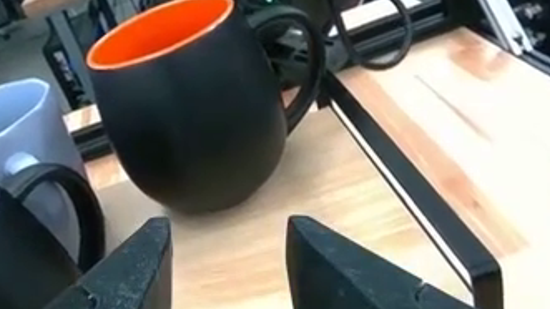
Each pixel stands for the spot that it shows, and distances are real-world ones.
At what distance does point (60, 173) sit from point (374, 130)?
168 mm

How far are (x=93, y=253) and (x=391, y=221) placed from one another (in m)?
0.154

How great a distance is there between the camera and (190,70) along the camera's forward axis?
281 mm

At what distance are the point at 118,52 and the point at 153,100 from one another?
0.069 meters

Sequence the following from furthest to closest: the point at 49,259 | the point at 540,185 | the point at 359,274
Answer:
the point at 540,185 → the point at 49,259 → the point at 359,274

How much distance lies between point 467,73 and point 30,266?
60.0cm

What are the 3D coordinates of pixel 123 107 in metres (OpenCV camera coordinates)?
(-0.084, -0.026, 0.289)

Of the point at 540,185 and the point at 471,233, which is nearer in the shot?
the point at 471,233

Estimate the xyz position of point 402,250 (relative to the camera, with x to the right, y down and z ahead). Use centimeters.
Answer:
(5.8, 4.5, 26.8)

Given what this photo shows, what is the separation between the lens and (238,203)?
328 millimetres

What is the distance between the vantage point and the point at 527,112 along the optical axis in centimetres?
58.8

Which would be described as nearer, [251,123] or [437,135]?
[251,123]

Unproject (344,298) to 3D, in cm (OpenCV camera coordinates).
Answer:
(1.0, 2.1, 8.0)

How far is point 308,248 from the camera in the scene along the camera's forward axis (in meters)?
0.093

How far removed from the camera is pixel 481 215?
0.486 m

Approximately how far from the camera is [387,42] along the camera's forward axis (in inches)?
30.00

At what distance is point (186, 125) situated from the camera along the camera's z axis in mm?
288

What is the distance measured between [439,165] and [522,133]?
0.272 ft

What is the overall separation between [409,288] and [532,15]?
806 mm

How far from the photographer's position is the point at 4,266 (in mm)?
171

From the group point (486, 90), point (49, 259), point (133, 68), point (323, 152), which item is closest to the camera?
point (49, 259)

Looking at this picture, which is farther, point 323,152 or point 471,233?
point 323,152

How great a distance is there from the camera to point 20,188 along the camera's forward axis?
22.5 cm
